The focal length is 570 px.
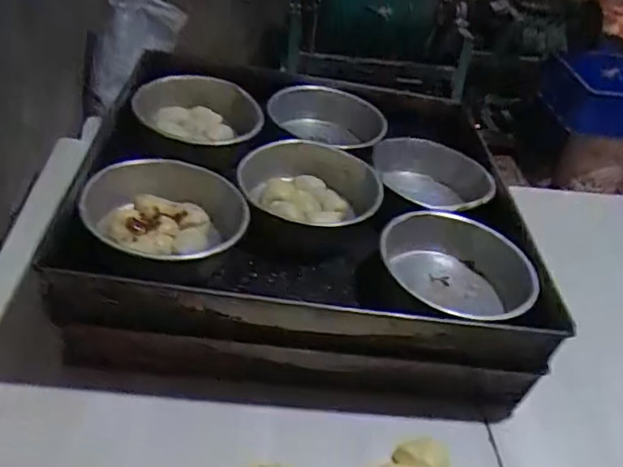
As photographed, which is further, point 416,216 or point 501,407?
point 416,216

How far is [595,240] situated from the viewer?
638 millimetres

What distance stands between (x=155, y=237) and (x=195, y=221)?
4.9 centimetres

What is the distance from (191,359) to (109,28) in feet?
5.710

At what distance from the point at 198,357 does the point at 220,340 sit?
0.089ft

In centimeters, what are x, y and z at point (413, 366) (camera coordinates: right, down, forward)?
(9.3, 12.1, 52.2)

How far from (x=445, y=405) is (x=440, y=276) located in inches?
5.73

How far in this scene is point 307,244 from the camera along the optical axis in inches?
23.17

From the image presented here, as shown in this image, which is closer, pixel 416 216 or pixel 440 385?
pixel 440 385

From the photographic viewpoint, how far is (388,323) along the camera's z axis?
0.493 metres

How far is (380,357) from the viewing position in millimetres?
516

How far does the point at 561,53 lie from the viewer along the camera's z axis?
242.4cm

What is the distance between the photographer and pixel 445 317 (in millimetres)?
503

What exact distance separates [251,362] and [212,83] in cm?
43.0

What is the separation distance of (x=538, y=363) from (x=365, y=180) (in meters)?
0.287

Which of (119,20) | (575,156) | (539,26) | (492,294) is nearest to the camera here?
(492,294)

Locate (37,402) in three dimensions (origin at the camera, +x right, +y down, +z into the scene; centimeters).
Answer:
(-24.1, 14.9, 50.3)

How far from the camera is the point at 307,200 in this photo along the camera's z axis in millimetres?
657

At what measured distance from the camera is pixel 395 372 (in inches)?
20.67

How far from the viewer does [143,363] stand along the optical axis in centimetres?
50.3

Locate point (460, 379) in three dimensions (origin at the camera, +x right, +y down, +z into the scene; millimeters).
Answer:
(138, 135, 531)

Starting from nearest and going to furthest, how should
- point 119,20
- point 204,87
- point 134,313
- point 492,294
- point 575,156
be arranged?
1. point 134,313
2. point 492,294
3. point 204,87
4. point 119,20
5. point 575,156

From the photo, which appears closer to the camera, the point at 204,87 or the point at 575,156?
the point at 204,87
